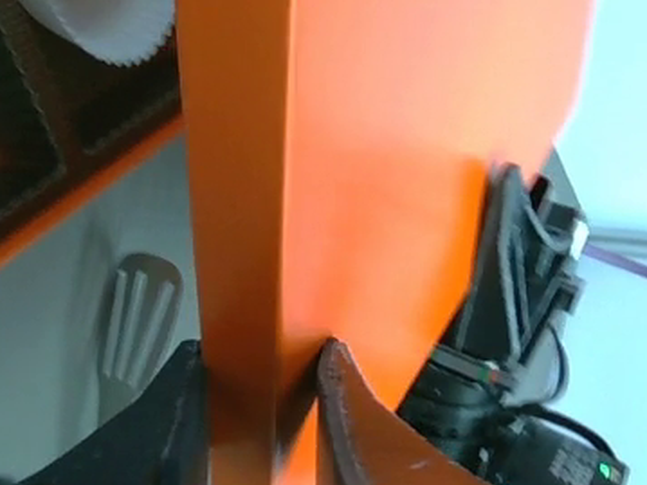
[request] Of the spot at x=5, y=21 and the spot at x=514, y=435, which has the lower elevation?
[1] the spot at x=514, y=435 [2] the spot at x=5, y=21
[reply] 2
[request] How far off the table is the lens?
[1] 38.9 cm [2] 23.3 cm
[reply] 2
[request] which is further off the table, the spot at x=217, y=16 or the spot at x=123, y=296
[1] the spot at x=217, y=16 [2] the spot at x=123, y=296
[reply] 1
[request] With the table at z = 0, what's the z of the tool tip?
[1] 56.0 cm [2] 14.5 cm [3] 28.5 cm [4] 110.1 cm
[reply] 2
